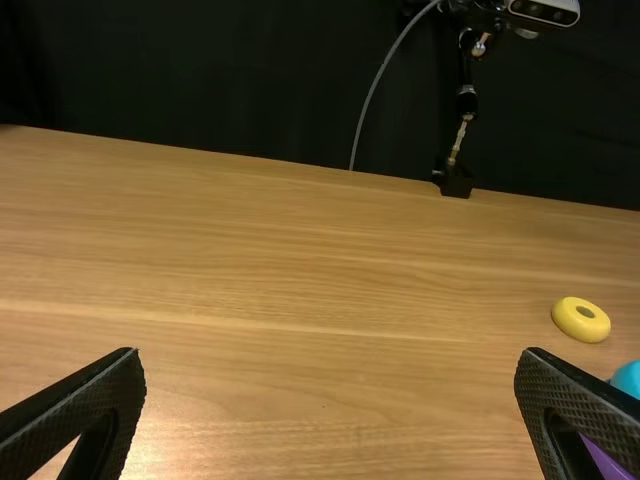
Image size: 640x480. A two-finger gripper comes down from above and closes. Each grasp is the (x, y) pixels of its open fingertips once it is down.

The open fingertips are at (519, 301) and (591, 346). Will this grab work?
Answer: No

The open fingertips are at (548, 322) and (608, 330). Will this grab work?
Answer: Yes

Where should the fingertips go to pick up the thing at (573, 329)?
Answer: [[542, 303], [616, 347]]

